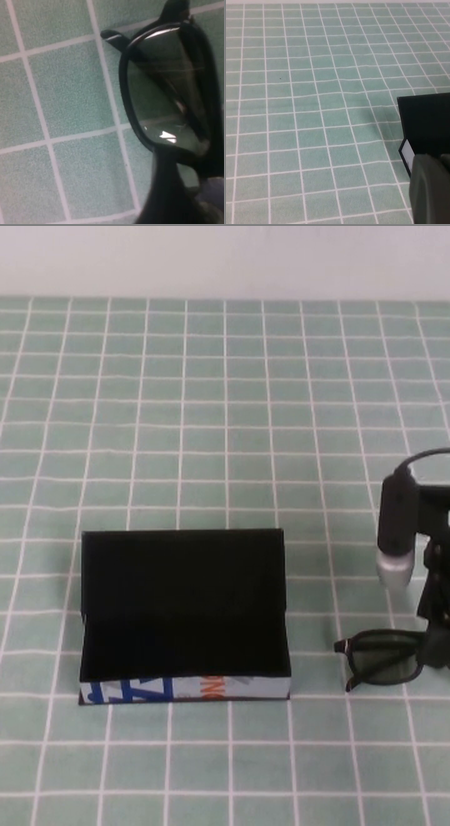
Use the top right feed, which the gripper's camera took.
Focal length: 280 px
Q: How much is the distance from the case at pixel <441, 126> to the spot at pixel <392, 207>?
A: 15.1 cm
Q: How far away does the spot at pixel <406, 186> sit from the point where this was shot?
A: 42.3 cm
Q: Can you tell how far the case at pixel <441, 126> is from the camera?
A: 45.2 cm
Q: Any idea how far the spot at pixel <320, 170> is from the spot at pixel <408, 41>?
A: 40.7 cm
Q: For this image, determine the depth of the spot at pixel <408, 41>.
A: 68.1 cm
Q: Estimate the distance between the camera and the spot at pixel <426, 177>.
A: 8.9 cm
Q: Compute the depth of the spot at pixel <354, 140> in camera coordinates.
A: 47.2 cm
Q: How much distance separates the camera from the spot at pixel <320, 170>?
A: 42.7 cm
